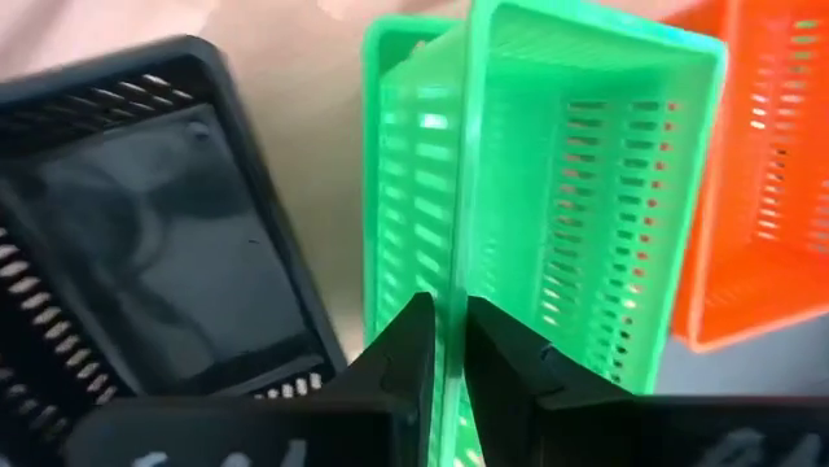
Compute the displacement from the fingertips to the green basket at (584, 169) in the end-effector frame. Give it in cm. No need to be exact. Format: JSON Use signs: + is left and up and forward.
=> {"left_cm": -7, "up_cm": 2, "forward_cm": 9}
